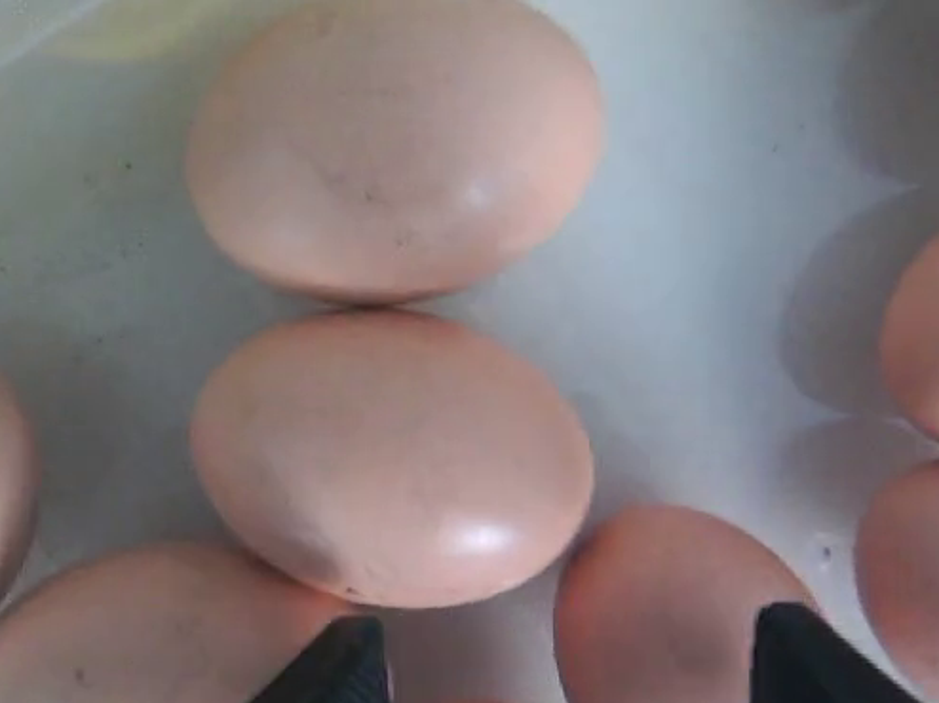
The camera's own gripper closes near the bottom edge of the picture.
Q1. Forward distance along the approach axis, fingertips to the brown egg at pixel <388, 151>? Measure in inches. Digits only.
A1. 0.8

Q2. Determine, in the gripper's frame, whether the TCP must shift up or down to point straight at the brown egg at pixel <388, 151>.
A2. up

